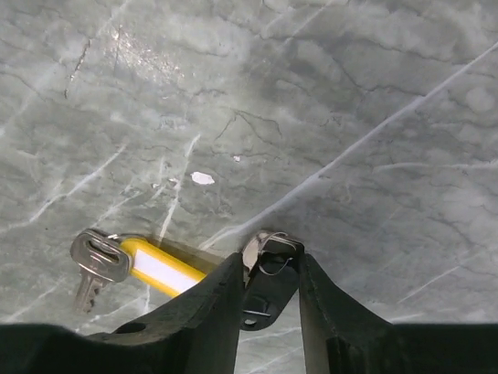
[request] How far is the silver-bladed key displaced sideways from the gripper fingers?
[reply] 7.0 cm left
